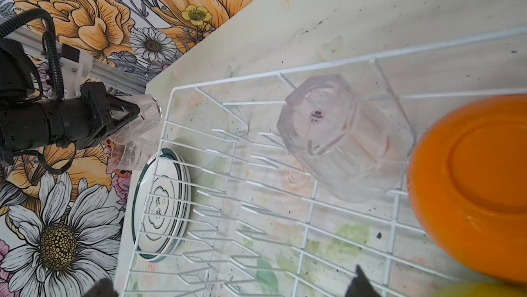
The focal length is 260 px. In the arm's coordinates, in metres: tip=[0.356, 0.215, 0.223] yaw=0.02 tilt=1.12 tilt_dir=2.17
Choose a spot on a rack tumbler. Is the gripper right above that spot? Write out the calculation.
Rack tumbler: at (341, 137)
Spot straight below the gripper: (409, 270)
Offset right in the image ~ 0.008 m (measured parallel to the ground, though from here the point appears left of the landing spot)
Offset up in the image ~ 0.083 m
Image right, in the arm's axes = (cos(yaw), sin(yaw)) = (cos(0.02), sin(0.02)) = (1.000, 0.020)
Image up, in the arm's axes = (-sin(yaw), cos(yaw)) = (-0.020, 1.000)
Move = offset right * image right + offset up * image up = 0.008 * (1.000, 0.020) + 0.083 * (-0.020, 1.000) = (0.006, 0.083) m
New position = tip + move = (0.356, 0.215) + (0.006, 0.083) = (0.362, 0.298) m
Length of the move = sqrt(0.006**2 + 0.083**2) = 0.083 m
Lined up (within 0.02 m)? 0.083 >= 0.02, so no
